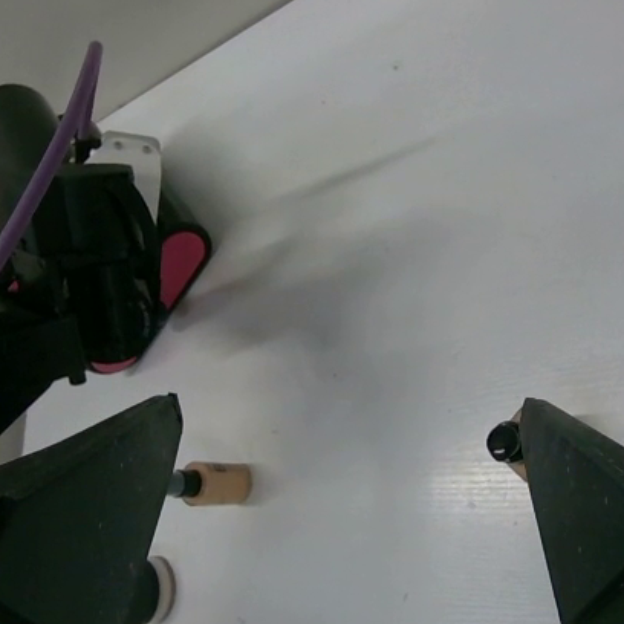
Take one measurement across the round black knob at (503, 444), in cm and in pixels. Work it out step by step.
Real size ~ 2.0 cm
Edges: (501, 423), (505, 461)
Size in pixels = sqrt((505 - 501)**2 + (461 - 423)**2) = 38 px
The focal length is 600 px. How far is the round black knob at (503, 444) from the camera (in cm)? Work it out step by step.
Distance = focal length * real size / size in pixels = 600 * 2.0 / 38 = 31.6 cm
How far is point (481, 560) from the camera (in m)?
0.402
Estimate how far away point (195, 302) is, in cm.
62.4
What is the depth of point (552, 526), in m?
0.123
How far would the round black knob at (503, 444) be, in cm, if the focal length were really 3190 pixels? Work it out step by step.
Distance = focal length * real size / size in pixels = 3190 * 2.0 / 38 = 167.9 cm
